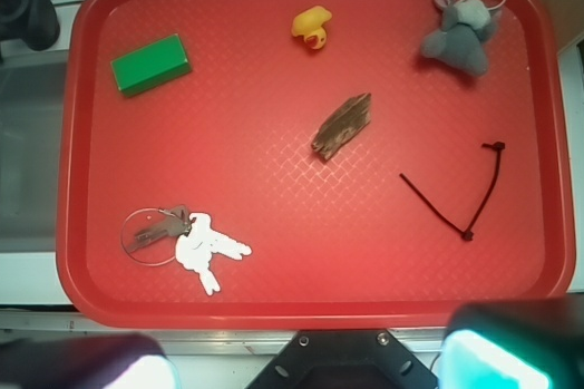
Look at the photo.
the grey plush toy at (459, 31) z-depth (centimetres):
27.1
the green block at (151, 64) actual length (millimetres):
61
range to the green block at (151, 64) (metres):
0.290
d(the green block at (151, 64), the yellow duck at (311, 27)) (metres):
0.133
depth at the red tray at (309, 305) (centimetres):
28.6
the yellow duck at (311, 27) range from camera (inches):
11.4
